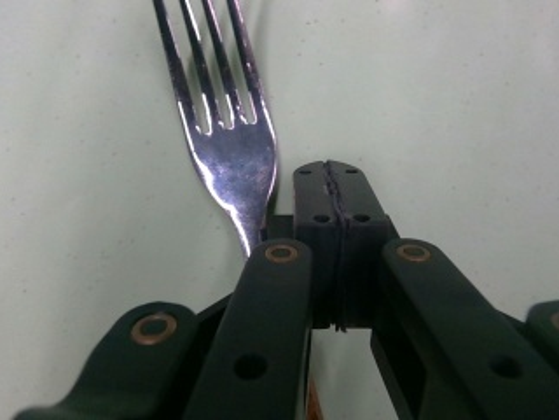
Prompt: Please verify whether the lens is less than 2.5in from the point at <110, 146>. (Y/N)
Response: N

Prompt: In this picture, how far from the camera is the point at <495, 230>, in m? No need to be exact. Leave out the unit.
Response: 0.11

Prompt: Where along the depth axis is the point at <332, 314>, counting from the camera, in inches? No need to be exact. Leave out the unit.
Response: 3

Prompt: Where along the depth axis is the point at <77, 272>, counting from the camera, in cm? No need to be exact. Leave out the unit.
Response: 11

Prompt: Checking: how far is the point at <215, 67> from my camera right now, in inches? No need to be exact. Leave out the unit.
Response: 4

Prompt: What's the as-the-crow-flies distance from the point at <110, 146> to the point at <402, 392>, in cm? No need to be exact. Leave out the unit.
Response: 10

